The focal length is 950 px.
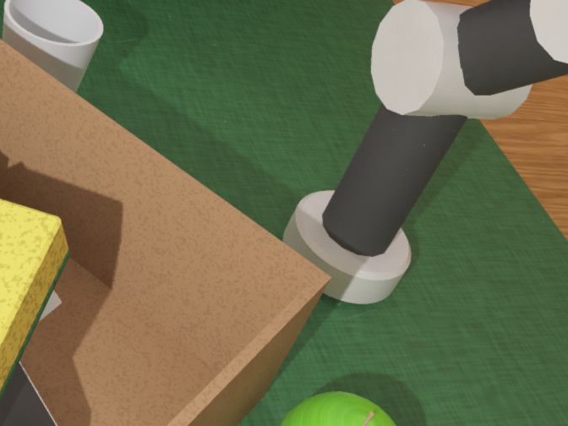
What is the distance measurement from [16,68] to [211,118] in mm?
267

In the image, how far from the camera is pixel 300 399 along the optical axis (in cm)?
64.2

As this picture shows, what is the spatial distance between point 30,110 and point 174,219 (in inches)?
4.82

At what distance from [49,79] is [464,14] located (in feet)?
0.879

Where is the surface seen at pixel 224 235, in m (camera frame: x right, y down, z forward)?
(-0.036, 0.014, 0.576)

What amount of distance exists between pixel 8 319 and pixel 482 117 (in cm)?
36.4

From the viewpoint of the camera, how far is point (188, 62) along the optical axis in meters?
0.904

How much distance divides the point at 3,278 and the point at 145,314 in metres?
0.197

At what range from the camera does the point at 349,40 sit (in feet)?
3.479

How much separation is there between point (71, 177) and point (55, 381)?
13.5 cm

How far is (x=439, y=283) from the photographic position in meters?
0.794

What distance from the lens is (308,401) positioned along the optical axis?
563mm

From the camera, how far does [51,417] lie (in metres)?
0.499

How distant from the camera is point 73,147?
60.9 centimetres

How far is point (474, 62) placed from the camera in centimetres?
59.4

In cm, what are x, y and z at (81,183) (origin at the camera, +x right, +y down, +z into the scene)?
(-13.3, -1.9, 61.9)

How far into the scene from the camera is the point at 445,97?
614mm

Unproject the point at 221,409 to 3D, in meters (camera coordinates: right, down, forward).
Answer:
(-0.033, 0.104, 0.501)
